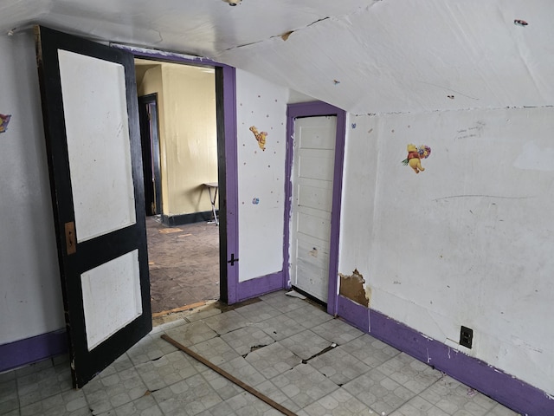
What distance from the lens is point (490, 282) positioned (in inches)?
82.1

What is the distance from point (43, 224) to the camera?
234 centimetres

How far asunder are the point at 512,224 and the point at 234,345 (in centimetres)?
197

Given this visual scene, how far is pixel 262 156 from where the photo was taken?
325 cm

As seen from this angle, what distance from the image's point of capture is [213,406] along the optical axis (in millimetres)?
2041

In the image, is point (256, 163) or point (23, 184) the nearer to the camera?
point (23, 184)

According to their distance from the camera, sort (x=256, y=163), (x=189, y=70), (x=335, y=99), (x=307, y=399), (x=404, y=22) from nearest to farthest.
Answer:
(x=404, y=22) < (x=307, y=399) < (x=335, y=99) < (x=256, y=163) < (x=189, y=70)

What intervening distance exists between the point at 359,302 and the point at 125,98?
2.29 meters

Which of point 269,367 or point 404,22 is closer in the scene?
point 404,22

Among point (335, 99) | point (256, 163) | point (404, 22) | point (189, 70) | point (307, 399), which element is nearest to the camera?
point (404, 22)

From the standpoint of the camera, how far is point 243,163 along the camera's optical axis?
3139 mm

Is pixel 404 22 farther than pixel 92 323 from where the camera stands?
No

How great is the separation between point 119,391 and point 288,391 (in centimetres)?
102

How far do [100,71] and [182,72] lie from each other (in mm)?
3784

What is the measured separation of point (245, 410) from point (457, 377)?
1.36 metres

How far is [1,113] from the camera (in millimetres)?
2127

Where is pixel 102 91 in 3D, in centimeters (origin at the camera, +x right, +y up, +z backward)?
(-108, 72, -222)

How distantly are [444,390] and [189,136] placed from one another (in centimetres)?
507

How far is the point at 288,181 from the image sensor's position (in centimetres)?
342

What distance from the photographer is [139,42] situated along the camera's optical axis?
244cm

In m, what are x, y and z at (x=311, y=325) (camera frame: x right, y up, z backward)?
(0.28, -0.96, -2.94)

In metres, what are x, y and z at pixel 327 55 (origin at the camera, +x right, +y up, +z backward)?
(0.30, 0.89, -2.10)

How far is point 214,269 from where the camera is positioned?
13.5 ft
